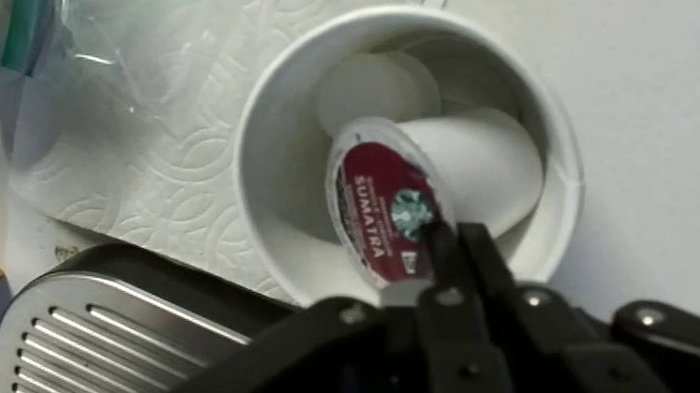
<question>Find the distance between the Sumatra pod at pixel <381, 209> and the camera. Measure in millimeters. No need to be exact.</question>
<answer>179 mm</answer>
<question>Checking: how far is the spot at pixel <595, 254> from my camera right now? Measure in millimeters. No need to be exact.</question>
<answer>291 mm</answer>
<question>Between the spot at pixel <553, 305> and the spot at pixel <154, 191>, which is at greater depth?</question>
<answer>the spot at pixel <154, 191></answer>
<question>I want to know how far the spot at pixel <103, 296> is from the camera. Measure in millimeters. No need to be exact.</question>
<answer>315 mm</answer>
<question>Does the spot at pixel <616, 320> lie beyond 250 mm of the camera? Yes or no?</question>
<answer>no</answer>
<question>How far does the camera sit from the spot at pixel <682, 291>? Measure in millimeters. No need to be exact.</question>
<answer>286 mm</answer>
